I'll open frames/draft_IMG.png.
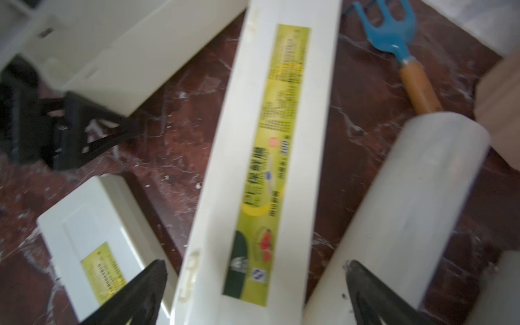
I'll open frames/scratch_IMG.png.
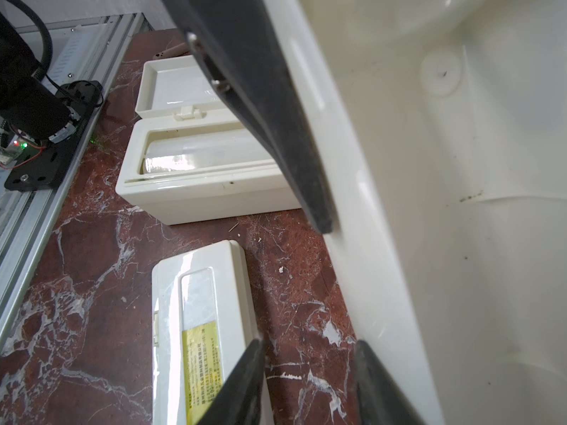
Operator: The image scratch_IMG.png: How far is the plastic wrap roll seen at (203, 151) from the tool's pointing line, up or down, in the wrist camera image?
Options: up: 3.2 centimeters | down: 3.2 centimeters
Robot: up: 3.2 centimeters
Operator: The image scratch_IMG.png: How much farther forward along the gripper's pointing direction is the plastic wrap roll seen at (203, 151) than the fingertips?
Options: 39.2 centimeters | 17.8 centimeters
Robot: 17.8 centimeters
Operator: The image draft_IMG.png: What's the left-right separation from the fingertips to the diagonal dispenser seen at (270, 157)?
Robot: right: 1.2 centimeters
